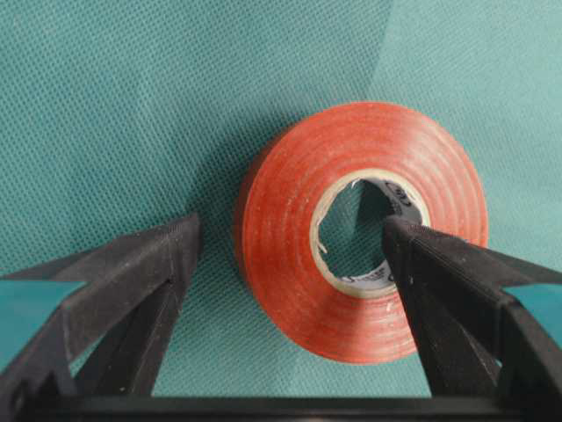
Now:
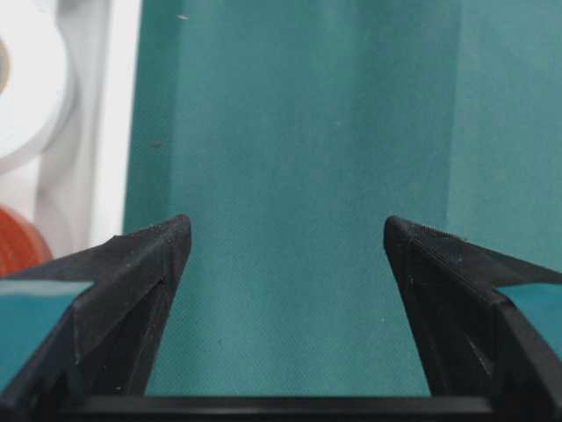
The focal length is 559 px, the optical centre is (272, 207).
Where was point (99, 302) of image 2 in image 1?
on the gripper
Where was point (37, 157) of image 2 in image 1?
out of view
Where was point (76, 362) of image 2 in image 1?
on the gripper
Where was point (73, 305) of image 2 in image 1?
on the gripper
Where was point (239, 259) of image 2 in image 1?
out of view
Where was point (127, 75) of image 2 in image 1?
out of view
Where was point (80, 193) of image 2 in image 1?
out of view
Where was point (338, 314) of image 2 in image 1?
out of view
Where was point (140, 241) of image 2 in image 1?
on the gripper
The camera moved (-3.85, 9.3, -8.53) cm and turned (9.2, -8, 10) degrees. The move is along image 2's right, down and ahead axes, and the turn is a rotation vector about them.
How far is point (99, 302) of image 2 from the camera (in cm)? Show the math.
In image 1: it moves with the camera, so can't triangulate
Depth ≈ 10.5 cm
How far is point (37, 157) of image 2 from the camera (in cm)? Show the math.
In image 1: out of view, so can't triangulate
Depth ≈ 22.4 cm
